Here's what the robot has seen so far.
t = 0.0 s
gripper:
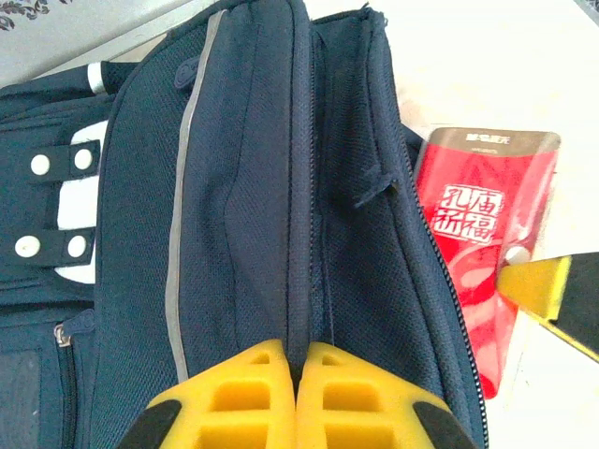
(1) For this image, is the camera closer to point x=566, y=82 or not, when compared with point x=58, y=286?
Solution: no
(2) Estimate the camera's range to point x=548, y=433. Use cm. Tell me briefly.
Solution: I'd say 31.2 cm.
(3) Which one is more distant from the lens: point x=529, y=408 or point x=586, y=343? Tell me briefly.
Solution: My answer is point x=529, y=408.
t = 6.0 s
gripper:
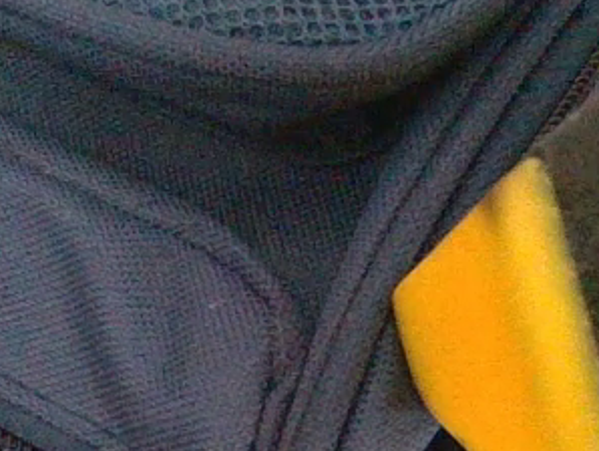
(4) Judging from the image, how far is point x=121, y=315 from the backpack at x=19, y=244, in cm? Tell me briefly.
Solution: The distance is about 2.1 cm.
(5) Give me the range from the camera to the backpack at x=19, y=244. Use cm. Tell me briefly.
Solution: About 12.6 cm.
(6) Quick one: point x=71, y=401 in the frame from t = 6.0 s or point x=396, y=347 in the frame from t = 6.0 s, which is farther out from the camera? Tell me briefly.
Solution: The more distant is point x=71, y=401 in the frame from t = 6.0 s.
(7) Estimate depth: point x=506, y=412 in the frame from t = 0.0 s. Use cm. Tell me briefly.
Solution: About 31.5 cm.
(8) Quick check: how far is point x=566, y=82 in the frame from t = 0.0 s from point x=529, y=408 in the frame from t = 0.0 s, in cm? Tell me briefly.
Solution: approx 33.6 cm
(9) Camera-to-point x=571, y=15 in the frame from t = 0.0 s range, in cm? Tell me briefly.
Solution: Looks like 41.5 cm.
